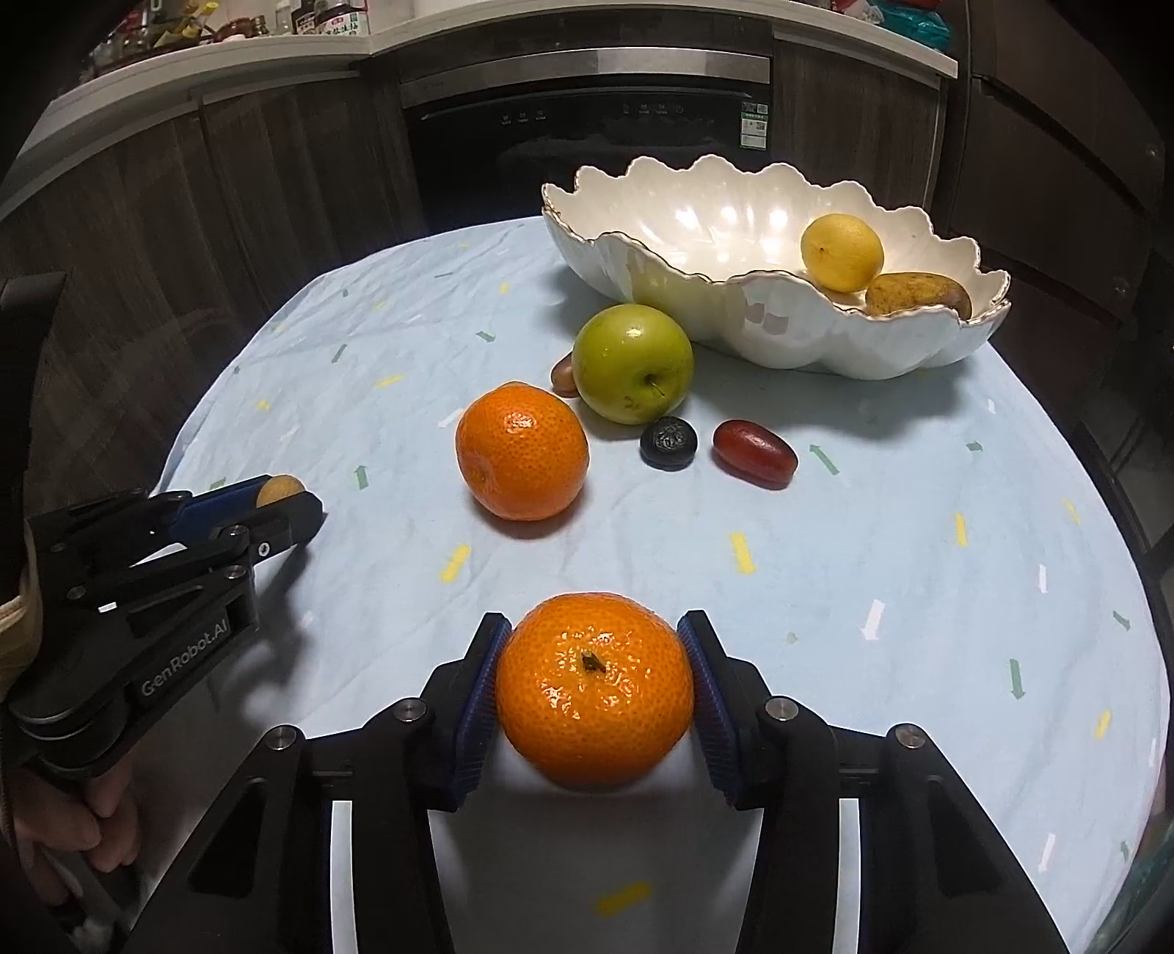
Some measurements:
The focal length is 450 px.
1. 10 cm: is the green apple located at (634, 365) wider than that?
No.
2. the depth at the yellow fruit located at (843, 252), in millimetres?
209 mm from the camera.
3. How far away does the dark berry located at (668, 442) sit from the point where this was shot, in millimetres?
It's 165 mm away.
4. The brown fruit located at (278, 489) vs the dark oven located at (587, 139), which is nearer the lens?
Pretty sure it's the brown fruit.
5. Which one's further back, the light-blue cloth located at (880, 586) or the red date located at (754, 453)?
The more distant is the red date.
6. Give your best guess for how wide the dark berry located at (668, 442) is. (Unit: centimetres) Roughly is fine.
My estimate is 2 cm.
